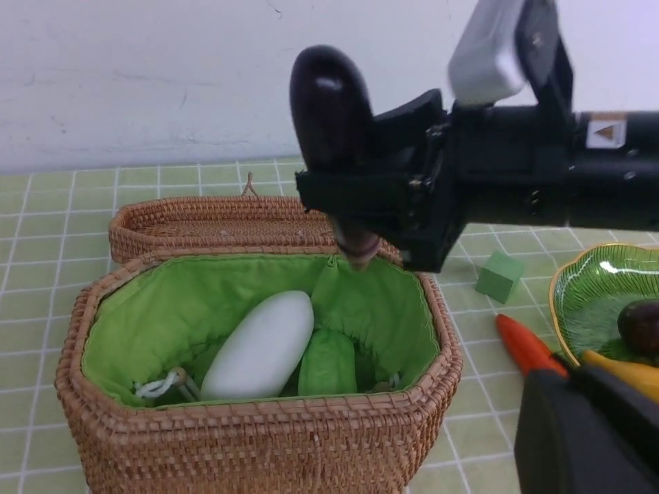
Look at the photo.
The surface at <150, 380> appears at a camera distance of 46.0cm.
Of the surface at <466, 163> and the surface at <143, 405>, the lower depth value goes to the surface at <466, 163>.
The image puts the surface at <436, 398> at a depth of 39.6cm.
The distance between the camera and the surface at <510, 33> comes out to 22.1cm.
